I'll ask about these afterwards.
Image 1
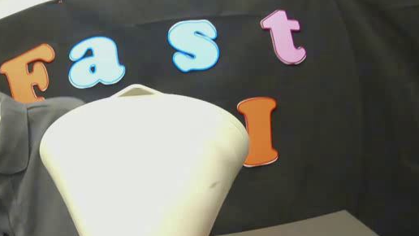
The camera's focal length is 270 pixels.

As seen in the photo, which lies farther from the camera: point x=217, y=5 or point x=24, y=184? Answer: Point x=217, y=5.
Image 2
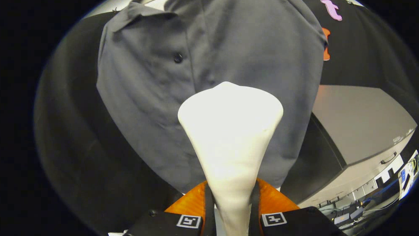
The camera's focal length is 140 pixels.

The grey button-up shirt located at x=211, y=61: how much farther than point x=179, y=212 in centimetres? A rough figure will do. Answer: 13 centimeters.
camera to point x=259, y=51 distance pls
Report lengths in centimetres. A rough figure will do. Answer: 18 centimeters.
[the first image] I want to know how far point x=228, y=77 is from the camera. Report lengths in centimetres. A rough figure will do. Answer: 112 centimeters.
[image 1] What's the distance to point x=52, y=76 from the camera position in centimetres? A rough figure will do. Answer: 99 centimeters.
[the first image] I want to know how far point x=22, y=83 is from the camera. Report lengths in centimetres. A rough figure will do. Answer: 96 centimeters.
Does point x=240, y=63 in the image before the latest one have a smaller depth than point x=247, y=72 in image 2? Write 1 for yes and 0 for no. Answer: 0
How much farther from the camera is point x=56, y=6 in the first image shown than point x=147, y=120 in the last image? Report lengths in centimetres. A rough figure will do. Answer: 69 centimeters.
